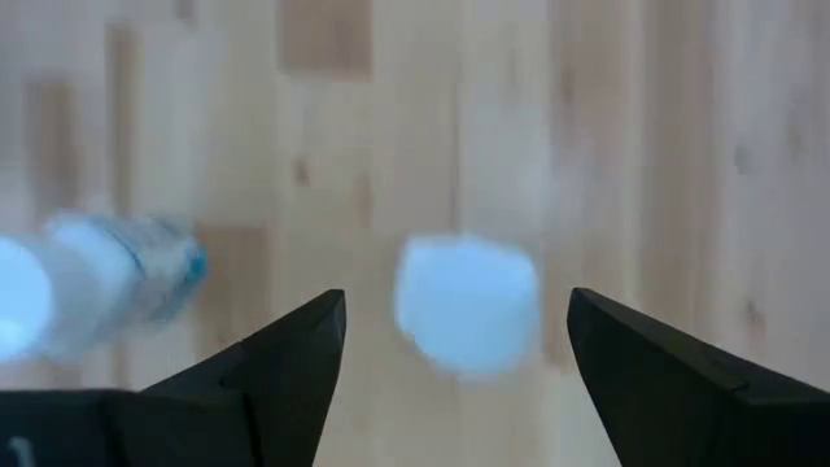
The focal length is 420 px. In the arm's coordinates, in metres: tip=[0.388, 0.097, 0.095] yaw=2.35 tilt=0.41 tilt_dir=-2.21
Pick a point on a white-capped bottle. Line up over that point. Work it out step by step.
White-capped bottle: at (130, 275)
Spot straight below the gripper: (460, 302)
Offset right in the picture ≈ -0.124 m
Offset up in the picture ≈ 0.007 m
Picture right, in the arm's axes = (cos(yaw), sin(yaw)) = (cos(2.35), sin(2.35)) = (-0.703, 0.711)
Picture up, in the arm's axes = (-sin(yaw), cos(yaw)) = (-0.711, -0.703)
Move = offset right × picture right + offset up × picture up = -0.124 × (-0.703, 0.711) + 0.007 × (-0.711, -0.703) = (0.082, -0.093) m
New position = tip + move = (0.388, 0.097) + (0.082, -0.093) = (0.470, 0.004) m
Distance to move = √(0.082² + (-0.093)²) = 0.124 m
Lined up already (within 0.02 m)? 0.124 ≥ 0.02, so no
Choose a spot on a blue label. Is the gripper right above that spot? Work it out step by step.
Blue label: at (161, 263)
Spot straight below the gripper: (460, 302)
Offset right in the picture ≈ -0.124 m
Offset up in the picture ≈ 0.011 m
Picture right, in the arm's axes = (cos(yaw), sin(yaw)) = (cos(2.35), sin(2.35)) = (-0.703, 0.711)
Picture up, in the arm's axes = (-sin(yaw), cos(yaw)) = (-0.711, -0.703)
Move = offset right × picture right + offset up × picture up = -0.124 × (-0.703, 0.711) + 0.011 × (-0.711, -0.703) = (0.079, -0.096) m
New position = tip + move = (0.388, 0.097) + (0.079, -0.096) = (0.467, 0.001) m
Distance to move = √(0.079² + (-0.096)²) = 0.124 m
Lined up (within 0.02 m)? 0.124 ≥ 0.02, so no
